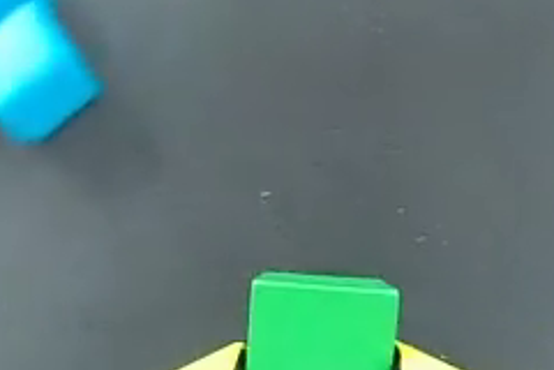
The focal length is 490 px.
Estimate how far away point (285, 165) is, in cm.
15.5
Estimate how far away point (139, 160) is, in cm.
15.4
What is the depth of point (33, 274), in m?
0.144
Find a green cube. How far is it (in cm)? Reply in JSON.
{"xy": [322, 345], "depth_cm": 9.9}
